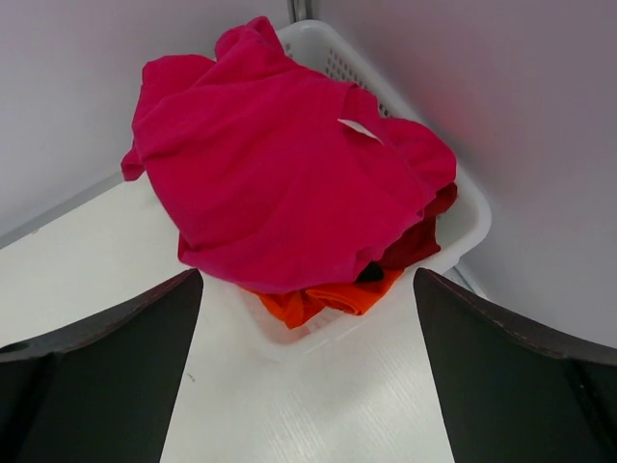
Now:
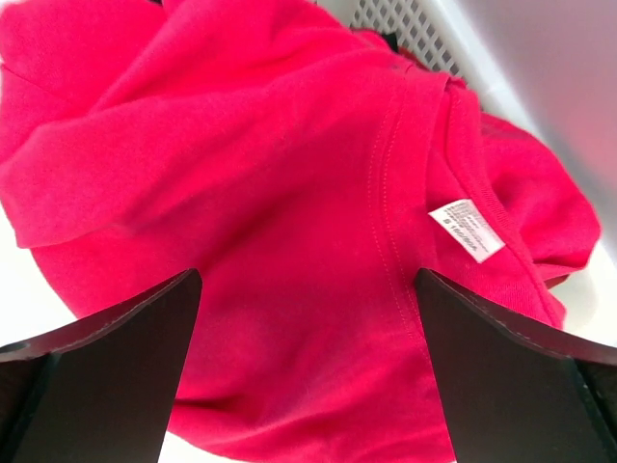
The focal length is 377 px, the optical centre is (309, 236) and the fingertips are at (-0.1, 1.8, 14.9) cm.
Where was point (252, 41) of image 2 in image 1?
[258, 69]
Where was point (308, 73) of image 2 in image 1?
[281, 76]
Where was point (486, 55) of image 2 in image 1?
[389, 89]
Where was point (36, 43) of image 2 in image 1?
[159, 75]
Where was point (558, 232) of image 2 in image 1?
[431, 164]
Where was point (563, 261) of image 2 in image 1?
[434, 174]
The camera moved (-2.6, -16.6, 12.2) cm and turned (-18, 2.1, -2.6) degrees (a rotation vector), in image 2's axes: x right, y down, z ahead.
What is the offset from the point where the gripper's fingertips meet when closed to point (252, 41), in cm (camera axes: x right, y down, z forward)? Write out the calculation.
In image 1: (258, 69)
Lens distortion: small
Without the rotation = (258, 69) rotated by (18, -2.1, 2.6) degrees = (243, -107)
Parallax in y = -107 - 41 = -148 px
Pixels from centre = -107 - 236 = -343 px
Depth = (focal length · move down - pixels from centre · move ahead) / parallax = (377 · (-16.6) - (-343) · 12.2) / (-148) = (-6258.2 - (-4184.6)) / (-148) = -2073.6 / (-148) = 14.0 cm
Right of the camera = (x - centre x) · depth / focal length = (252 - 309) · 14.0 / 377 = -2.1 cm
Down from the camera = (y - centre y) · depth / focal length = (41 - 236) · 14.0 / 377 = -7.2 cm
Offset = (right, down, depth) - fingertips = (-2.1, -7.2, 14.0) - (-0.1, 1.8, 14.9) = (-2.0, -9.0, -0.9) cm
Between the fingers? no
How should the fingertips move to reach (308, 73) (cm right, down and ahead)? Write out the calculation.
In image 1: (281, 76)
Lens distortion: small
Without the rotation = (281, 76) rotated by (18, -2.1, 2.6) degrees = (271, -94)
Parallax in y = -94 - 73 = -167 px
Pixels from centre = -94 - 236 = -330 px
Depth = (focal length · move down - pixels from centre · move ahead) / parallax = (377 · (-16.6) - (-330) · 12.2) / (-167) = (-6258.2 - (-4026)) / (-167) = -2232.2 / (-167) = 13.4 cm
Right of the camera = (x - centre x) · depth / focal length = (308 - 309) · 13.4 / 377 = 0.0 cm
Down from the camera = (y - centre y) · depth / focal length = (73 - 236) · 13.4 / 377 = -5.8 cm
Offset = (right, down, depth) - fingertips = (0.0, -5.8, 13.4) - (-0.1, 1.8, 14.9) = (0.1, -7.6, -1.5) cm
Between the fingers? no
